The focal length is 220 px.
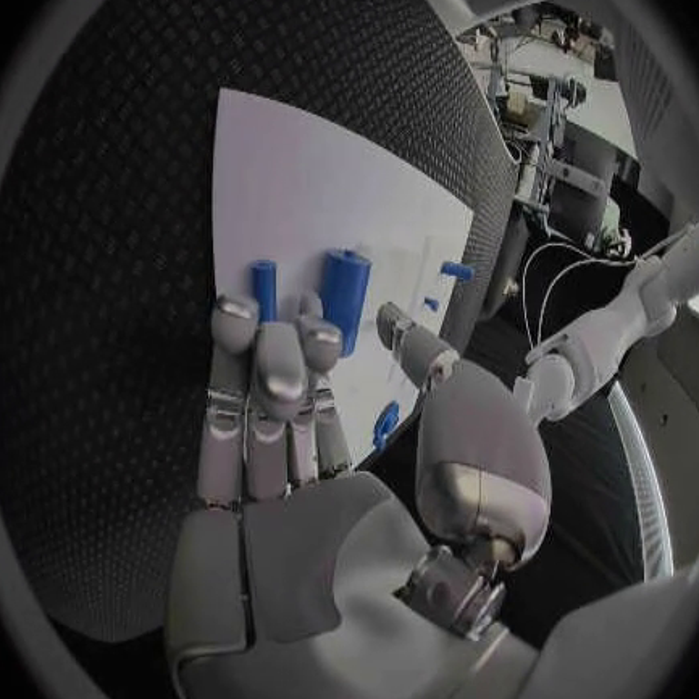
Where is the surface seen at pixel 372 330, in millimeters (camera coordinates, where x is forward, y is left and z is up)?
(232, -24, 17)

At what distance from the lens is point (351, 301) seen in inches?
5.78

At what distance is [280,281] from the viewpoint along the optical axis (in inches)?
5.32

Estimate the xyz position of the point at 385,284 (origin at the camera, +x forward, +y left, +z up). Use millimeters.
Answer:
(215, -36, 53)

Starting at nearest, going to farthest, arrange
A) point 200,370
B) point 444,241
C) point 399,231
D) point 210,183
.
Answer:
1. point 210,183
2. point 200,370
3. point 399,231
4. point 444,241

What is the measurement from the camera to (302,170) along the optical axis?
0.111 meters

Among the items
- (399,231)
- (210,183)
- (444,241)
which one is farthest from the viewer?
(444,241)

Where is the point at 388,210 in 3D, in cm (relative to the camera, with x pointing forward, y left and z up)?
(17.4, -3.4, 9.8)

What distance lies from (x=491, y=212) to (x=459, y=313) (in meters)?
0.209

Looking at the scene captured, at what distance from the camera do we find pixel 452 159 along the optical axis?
20.9cm

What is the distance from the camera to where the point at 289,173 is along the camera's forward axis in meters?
0.107

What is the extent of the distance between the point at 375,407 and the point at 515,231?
4.716 ft

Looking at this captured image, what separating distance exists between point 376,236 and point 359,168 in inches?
2.04

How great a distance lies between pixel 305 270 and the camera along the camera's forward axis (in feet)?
0.478

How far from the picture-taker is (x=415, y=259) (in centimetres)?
23.3

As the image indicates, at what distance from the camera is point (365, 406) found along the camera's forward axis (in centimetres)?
30.1

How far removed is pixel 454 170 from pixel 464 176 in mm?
38

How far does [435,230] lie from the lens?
0.238 m

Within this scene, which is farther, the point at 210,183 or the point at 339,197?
the point at 339,197

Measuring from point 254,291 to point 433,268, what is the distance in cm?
24.0

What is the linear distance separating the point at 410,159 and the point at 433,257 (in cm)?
11.9

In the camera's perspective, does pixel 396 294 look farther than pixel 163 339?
Yes

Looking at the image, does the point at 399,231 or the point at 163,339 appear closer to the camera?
the point at 163,339
